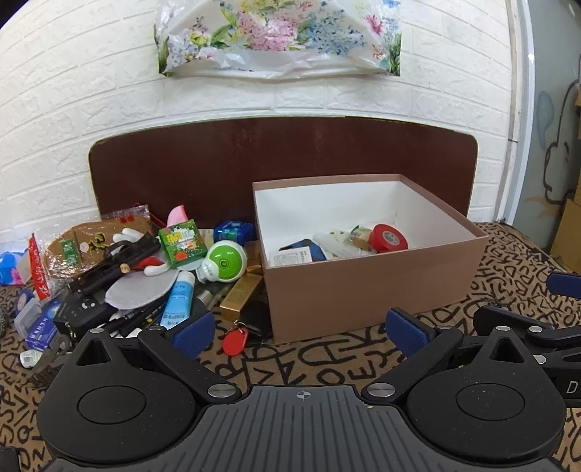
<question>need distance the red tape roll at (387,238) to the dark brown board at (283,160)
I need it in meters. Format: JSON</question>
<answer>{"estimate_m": 0.237}</answer>
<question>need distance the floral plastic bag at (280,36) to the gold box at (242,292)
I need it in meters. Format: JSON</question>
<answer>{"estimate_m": 0.421}</answer>
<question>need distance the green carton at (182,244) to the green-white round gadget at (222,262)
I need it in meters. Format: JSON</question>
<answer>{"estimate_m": 0.069}</answer>
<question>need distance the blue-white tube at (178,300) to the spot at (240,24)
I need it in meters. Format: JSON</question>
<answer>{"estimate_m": 0.446}</answer>
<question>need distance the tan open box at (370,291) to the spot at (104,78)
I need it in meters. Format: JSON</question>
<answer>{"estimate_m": 0.587}</answer>
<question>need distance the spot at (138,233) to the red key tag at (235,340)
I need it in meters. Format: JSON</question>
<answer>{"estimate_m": 0.261}</answer>
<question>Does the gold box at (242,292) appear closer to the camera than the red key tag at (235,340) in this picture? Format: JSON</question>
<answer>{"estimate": false}</answer>
